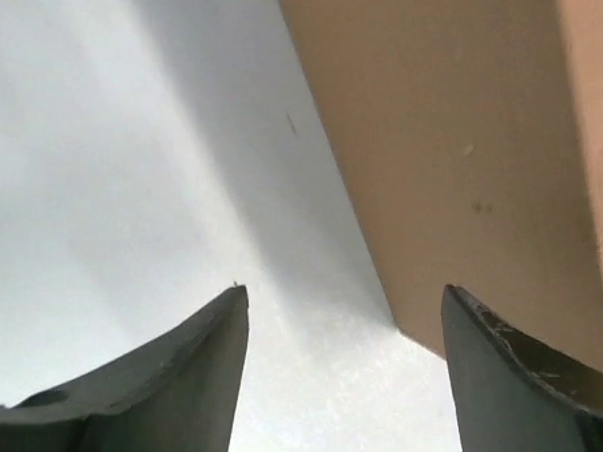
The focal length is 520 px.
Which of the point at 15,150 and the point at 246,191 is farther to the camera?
the point at 246,191

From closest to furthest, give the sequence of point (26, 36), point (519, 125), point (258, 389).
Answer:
point (519, 125) → point (26, 36) → point (258, 389)

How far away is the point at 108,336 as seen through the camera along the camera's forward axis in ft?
0.657

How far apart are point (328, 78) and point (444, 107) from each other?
62 millimetres

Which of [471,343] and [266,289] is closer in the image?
[471,343]

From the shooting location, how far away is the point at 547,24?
109 mm

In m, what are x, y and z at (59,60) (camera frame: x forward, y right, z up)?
(0.174, -0.077, 0.053)

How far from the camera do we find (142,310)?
204 millimetres

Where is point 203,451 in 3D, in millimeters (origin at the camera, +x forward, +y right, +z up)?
(103, -19, -44)

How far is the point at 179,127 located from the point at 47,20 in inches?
2.04

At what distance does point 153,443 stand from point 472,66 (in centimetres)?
11.4

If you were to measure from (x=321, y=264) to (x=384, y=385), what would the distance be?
84 mm

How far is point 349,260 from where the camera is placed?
24.6cm

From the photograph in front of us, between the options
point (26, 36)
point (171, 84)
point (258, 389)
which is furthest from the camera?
point (258, 389)

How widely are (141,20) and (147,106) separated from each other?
2.8 centimetres

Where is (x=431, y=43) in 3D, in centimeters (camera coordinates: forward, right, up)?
(14.4, 3.7, 5.1)

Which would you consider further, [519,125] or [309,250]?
[309,250]

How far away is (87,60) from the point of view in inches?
6.97

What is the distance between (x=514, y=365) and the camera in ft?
0.281

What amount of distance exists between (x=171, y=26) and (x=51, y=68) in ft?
0.138

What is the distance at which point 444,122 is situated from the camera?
0.512 feet

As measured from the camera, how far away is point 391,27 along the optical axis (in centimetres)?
15.5

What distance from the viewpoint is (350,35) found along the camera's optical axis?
0.572 ft
